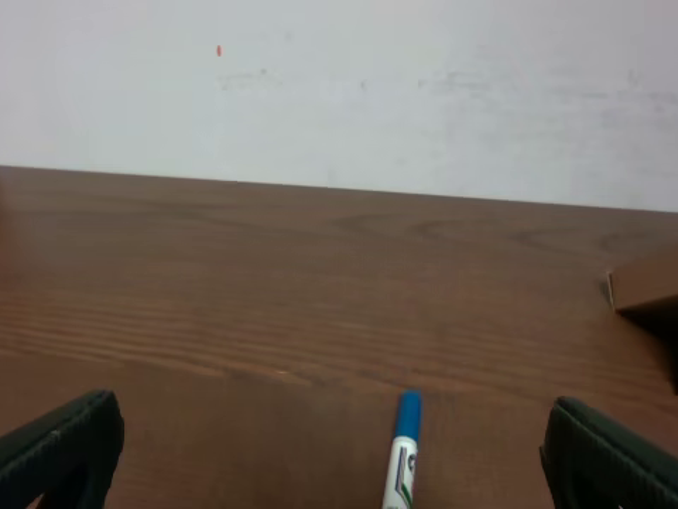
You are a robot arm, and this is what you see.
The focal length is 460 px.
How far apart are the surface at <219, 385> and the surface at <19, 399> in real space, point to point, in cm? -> Around 13.4 cm.
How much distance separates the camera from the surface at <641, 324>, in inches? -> I'd say 15.7 in.
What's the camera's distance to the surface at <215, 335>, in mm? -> 368 mm.
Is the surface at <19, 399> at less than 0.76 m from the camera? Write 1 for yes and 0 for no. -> 1
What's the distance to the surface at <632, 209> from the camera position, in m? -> Somewhere near 0.600 m.
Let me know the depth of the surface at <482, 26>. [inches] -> 20.1 in, roughly.
